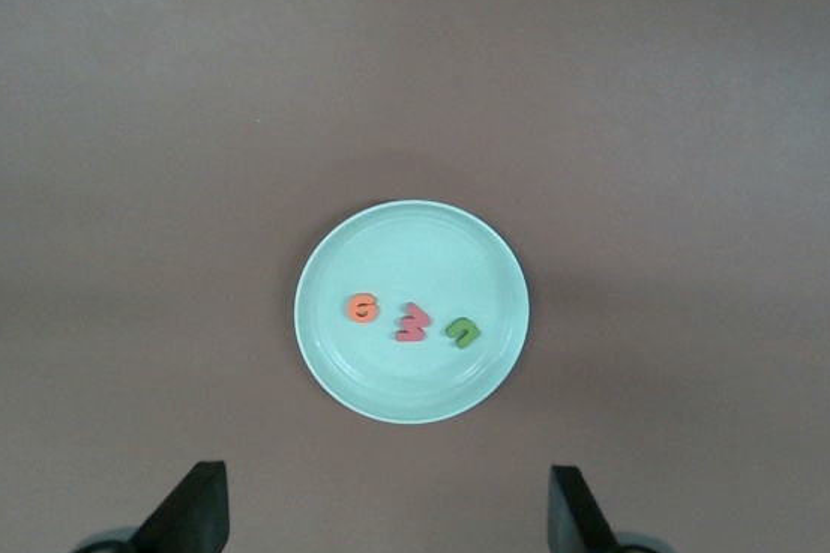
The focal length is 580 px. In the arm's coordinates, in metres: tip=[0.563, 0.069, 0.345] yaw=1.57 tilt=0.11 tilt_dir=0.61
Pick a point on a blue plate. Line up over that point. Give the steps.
Blue plate: at (422, 253)
Going straight down, the gripper lands at: (388, 256)
Gap right in the picture ~ 0.029 m
Gap up in the picture ~ 0.002 m
Picture right, in the arm's axes = (cos(yaw), sin(yaw)) = (cos(1.57), sin(1.57)) = (0.001, 1.000)
Picture up, in the arm's axes = (-sin(yaw), cos(yaw)) = (-1.000, 0.001)
Move = gap right * picture right + gap up * picture up = 0.029 * (0.001, 1.000) + 0.002 * (-1.000, 0.001) = (-0.002, 0.029) m
Target = tip + move = (0.563, 0.069) + (-0.002, 0.029) = (0.561, 0.098) m
Distance to move = sqrt((-0.002)**2 + 0.029**2) = 0.029 m
Lined up before moving (within 0.02 m)? 0.029 >= 0.02, so no
